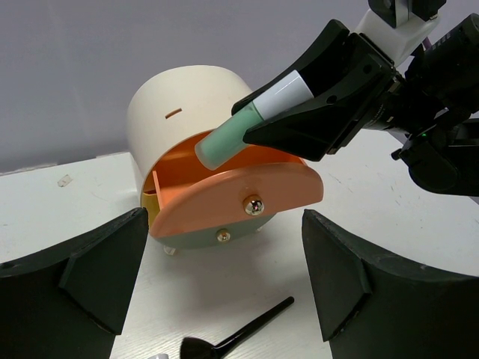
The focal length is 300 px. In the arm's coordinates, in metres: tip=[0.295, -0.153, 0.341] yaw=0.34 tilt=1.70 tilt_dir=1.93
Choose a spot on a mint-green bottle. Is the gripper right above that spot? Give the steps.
Mint-green bottle: at (224, 142)
Where the gripper would land: below the image
Offset right in the image: about 0.002 m
Offset up in the image: about 0.120 m
Image right, in the arm's axes = (cos(yaw), sin(yaw)) = (cos(0.34), sin(0.34)) = (0.943, 0.333)
Image up, in the arm's axes = (-sin(yaw), cos(yaw)) = (-0.333, 0.943)
Move = offset right * image right + offset up * image up = 0.002 * (0.943, 0.333) + 0.120 * (-0.333, 0.943) = (-0.038, 0.114) m
Goal = tip + move = (0.295, -0.153) + (-0.038, 0.114) = (0.257, -0.039) m
Distance to move = sqrt((-0.038)^2 + 0.114^2) = 0.120 m
Lined up (within 0.02 m)? 0.120 >= 0.02, so no
